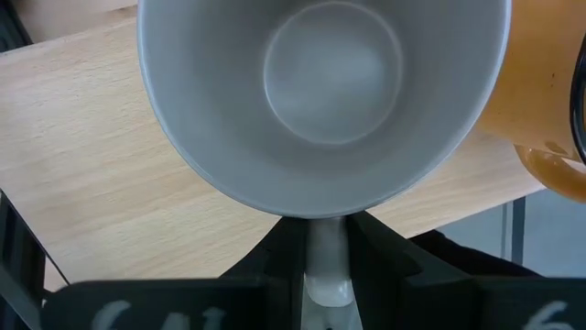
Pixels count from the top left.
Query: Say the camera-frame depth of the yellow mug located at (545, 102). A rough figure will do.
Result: 12 cm
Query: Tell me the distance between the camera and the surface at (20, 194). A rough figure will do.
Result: 17 cm
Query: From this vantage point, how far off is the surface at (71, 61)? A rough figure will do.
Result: 16 cm
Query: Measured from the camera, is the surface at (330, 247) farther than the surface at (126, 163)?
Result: no
